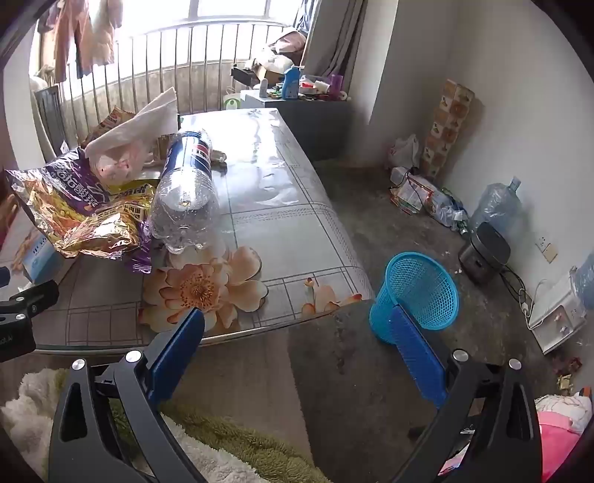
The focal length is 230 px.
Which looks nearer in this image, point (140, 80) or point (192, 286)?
point (192, 286)

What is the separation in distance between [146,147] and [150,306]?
23.9 centimetres

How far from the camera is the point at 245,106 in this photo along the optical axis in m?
1.14

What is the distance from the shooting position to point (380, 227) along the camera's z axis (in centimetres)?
104.1

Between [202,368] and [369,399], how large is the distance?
1.886 feet

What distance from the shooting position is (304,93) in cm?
108.6

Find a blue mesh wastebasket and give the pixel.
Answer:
(419, 293)

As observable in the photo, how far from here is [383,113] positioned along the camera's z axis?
3.875ft

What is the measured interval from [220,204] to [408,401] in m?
0.74

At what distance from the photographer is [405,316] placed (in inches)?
3.62

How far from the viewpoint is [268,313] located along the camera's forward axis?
189 mm

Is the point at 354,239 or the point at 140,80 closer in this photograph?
the point at 354,239

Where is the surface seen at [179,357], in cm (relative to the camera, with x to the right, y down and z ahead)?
(-4.7, 4.5, 7.6)

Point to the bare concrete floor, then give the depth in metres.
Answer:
(352, 372), 0.593 metres

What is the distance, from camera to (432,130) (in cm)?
117.6

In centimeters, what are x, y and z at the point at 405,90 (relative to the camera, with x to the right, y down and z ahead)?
(70.0, -98.8, 107.5)

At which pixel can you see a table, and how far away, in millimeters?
(282, 223), 265 millimeters

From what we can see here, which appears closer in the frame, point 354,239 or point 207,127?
point 207,127

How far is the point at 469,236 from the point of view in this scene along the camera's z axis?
106.0 centimetres

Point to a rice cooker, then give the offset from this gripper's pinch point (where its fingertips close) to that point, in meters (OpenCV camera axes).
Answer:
(483, 254), offset (0.846, 0.000, 0.643)

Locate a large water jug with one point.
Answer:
(495,201)

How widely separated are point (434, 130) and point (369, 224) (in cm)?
87.5

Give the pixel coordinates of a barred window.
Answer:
[159, 55]
